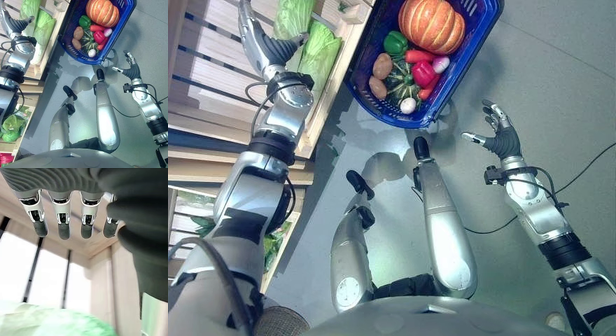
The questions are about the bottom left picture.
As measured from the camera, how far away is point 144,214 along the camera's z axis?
0.052m

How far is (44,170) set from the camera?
7.5 cm

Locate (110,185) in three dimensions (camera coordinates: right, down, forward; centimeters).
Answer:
(0.9, -2.3, 5.9)

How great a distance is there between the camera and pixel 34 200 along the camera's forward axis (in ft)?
0.455

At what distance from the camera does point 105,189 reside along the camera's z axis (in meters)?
0.064

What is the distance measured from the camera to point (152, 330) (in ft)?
0.236

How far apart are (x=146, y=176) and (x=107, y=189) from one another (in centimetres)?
1.8

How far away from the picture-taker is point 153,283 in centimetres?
6.1

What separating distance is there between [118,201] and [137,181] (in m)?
0.012

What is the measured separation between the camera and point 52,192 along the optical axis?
0.135 meters

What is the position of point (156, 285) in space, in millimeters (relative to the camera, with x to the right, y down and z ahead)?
(28, 13, 61)

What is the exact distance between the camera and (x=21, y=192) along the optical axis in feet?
0.361

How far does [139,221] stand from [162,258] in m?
0.015

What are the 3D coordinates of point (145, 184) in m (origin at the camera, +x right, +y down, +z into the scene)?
(0.018, -0.019, 0.049)

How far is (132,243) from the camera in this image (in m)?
0.060

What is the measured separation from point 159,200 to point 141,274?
0.029 m

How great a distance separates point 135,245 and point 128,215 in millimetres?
11
